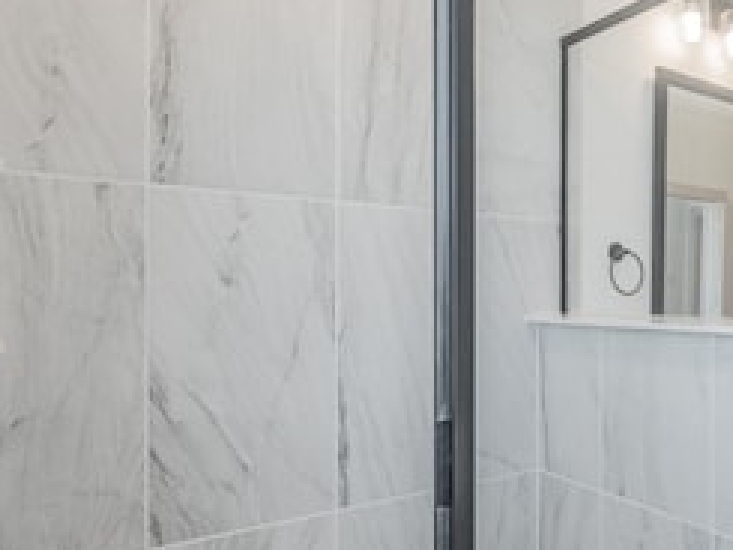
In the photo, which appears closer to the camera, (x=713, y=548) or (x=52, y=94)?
(x=713, y=548)

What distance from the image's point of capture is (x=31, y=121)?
1.41 meters

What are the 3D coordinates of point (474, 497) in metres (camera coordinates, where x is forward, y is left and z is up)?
(0.96, -0.15, -0.30)

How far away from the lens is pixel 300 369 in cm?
156

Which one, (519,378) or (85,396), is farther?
(85,396)

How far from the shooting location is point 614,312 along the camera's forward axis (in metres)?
1.27

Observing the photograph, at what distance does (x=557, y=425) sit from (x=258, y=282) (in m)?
0.67

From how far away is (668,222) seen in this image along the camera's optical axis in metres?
1.37

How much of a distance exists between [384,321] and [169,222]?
45 centimetres

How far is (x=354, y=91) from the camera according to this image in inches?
63.0

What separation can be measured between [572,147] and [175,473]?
3.10 feet

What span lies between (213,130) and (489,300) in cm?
73

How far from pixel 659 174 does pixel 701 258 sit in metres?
0.20

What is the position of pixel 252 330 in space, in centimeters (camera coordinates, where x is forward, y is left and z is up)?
(154, 19, -11)

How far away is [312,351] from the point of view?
1.57 m

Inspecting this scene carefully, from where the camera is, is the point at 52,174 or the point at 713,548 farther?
the point at 52,174

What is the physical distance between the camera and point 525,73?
3.77 feet

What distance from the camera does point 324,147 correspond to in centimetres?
158

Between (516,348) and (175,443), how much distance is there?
70cm

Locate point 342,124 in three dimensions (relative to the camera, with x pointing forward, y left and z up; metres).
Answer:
(1.59, 0.02, 0.31)

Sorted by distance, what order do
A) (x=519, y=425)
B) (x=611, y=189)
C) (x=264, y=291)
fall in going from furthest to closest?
1. (x=264, y=291)
2. (x=611, y=189)
3. (x=519, y=425)

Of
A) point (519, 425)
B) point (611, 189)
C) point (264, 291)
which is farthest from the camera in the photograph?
point (264, 291)

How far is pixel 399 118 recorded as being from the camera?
5.32 ft
